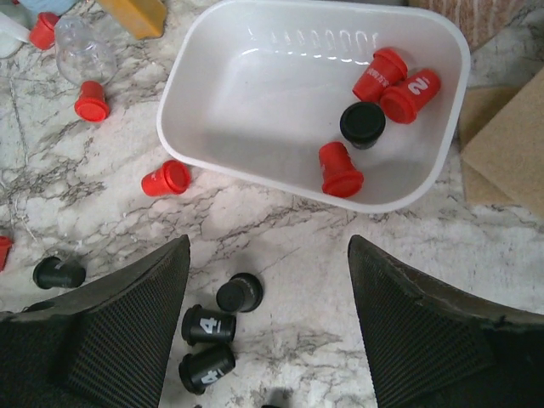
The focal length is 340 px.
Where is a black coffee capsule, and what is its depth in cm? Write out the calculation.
Pixel: (202, 325)
Edge pixels: (182, 325), (235, 325)
Apparent size = 235 - 182 = 53 px
True size ~ 4.7 cm
Distance from the camera = focal length * true size / apparent size = 340 * 4.7 / 53 = 30.2 cm
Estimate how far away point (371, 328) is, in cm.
11.5
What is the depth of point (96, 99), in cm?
38.5
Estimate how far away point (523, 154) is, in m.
0.243
